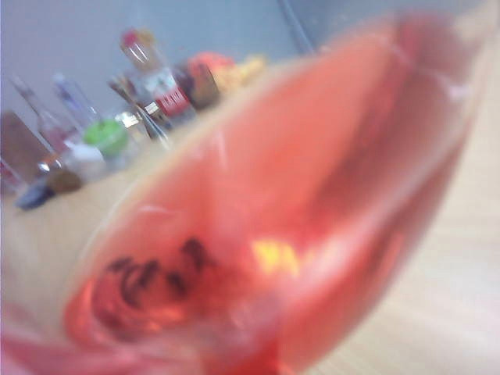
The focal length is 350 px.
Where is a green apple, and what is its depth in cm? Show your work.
Position in the image: (106, 134)
Opposite edges: (91, 125), (124, 148)
Apparent size = √((124 − 91)² + (148 − 125)²) = 40 px
Actual size ≈ 8.9 cm
Distance from the camera = focal length × actual size ÷ apparent size = 350 × 8.9 ÷ 40 = 77.9 cm
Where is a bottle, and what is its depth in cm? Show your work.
Position in the image: (157, 85)
Opposite edges: (135, 88), (171, 68)
Apparent size = √((171 − 135)² + (88 − 68)²) = 41 px
Actual size ≈ 9.6 cm
Distance from the camera = focal length × actual size ÷ apparent size = 350 × 9.6 ÷ 41 = 82.0 cm
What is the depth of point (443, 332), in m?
0.198
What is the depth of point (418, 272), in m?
0.238
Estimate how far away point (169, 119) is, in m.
0.838
